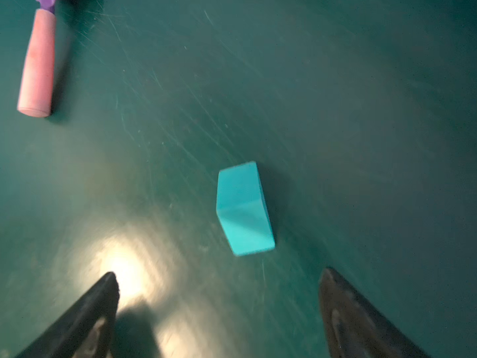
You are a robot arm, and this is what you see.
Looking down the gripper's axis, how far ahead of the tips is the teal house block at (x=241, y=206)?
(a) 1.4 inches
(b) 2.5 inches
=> (a)
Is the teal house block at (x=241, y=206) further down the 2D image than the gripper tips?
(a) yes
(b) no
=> (b)
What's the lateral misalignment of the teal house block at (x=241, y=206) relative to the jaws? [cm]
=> Right 1.7 centimetres
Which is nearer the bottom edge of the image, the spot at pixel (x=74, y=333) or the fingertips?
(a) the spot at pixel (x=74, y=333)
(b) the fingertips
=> (a)
